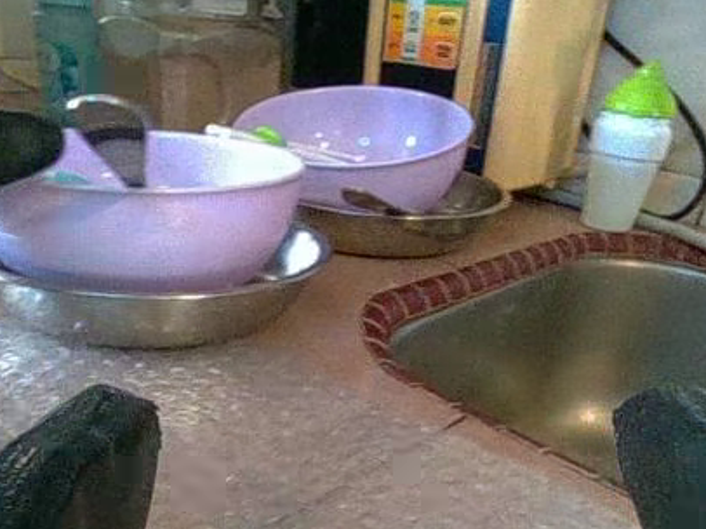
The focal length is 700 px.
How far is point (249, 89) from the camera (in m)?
0.531
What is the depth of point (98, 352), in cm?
28.2
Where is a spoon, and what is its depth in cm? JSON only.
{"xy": [115, 127], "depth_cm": 24.3}
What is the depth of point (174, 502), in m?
0.203
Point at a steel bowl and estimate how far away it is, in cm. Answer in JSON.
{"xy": [99, 319], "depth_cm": 26.6}
